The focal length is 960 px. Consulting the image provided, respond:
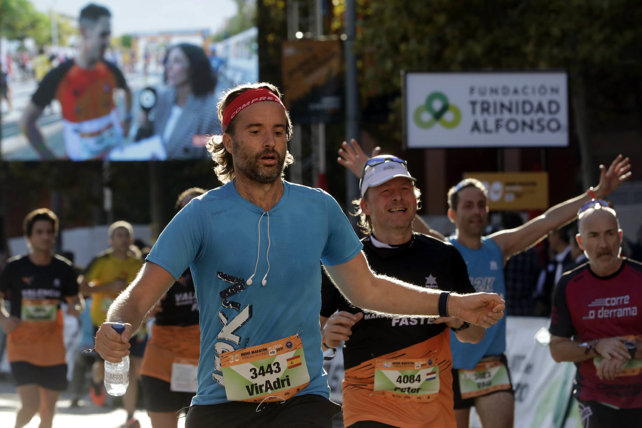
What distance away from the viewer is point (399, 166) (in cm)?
504

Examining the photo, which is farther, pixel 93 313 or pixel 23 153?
pixel 23 153

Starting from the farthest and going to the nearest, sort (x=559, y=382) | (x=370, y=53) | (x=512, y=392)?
(x=370, y=53)
(x=559, y=382)
(x=512, y=392)

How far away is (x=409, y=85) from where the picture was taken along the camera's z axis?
10961 mm

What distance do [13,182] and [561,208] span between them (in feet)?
99.6

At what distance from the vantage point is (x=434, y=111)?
1086 cm

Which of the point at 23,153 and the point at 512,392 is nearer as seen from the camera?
the point at 512,392

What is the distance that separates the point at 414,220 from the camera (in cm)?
620

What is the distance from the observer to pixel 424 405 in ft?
15.6

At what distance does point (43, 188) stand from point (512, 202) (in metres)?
25.8

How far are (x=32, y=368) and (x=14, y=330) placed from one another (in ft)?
1.32

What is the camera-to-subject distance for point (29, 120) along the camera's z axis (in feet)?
72.8

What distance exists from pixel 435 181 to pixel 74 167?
37.3 feet

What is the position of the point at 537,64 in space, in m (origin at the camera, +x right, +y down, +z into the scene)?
(3.68, -2.54, 16.27)

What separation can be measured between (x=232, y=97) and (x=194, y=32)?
1904cm

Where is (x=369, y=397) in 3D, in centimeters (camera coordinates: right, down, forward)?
(24, 93, 483)

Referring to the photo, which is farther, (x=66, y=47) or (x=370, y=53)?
(x=66, y=47)

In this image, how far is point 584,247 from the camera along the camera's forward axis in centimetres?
577

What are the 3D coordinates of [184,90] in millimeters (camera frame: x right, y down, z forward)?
(-3107, -2810, 21719)

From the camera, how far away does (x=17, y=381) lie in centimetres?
852

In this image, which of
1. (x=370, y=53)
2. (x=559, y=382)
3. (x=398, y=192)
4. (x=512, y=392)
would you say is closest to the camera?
(x=398, y=192)

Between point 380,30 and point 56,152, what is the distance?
8656 millimetres

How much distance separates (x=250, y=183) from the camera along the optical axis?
367cm
